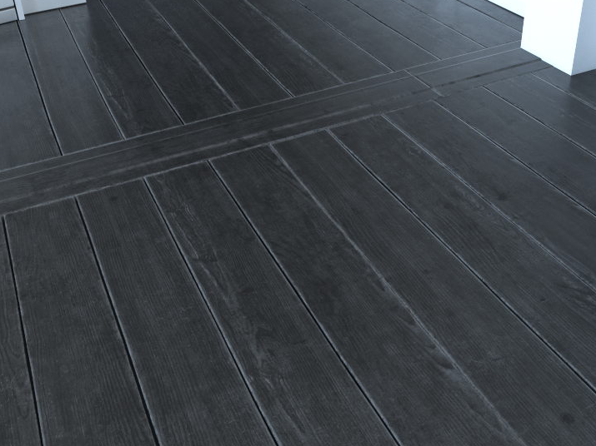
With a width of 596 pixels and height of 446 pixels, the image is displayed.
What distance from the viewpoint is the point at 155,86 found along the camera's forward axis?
2245 mm

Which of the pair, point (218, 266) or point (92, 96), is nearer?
point (218, 266)

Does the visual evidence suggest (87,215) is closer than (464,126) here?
Yes

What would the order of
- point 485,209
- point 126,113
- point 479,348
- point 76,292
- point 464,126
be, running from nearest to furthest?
point 479,348
point 76,292
point 485,209
point 464,126
point 126,113

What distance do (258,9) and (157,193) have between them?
4.01 feet

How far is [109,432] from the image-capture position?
1.25 m

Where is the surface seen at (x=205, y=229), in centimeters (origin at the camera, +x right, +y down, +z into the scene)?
(-21, 1, 167)

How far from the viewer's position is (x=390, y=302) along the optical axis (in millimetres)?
1468

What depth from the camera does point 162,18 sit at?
107 inches

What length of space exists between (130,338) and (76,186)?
561 millimetres

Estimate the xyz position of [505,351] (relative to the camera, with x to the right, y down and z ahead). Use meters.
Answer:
(0.36, 0.22, 1.37)

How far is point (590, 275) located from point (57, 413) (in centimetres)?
104

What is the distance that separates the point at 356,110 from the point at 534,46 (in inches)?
25.8

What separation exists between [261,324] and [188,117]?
85 cm

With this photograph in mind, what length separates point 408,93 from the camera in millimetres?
2134

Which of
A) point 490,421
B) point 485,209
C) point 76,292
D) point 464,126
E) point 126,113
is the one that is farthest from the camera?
point 126,113

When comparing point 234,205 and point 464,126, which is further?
point 464,126

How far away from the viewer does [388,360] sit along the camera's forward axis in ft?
4.44

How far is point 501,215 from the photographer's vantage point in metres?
1.67

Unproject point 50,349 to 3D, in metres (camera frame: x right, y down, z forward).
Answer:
(-0.46, 0.24, 1.39)

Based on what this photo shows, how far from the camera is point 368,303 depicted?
1.47 m

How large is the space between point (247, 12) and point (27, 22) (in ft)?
2.84

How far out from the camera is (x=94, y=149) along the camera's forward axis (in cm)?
196
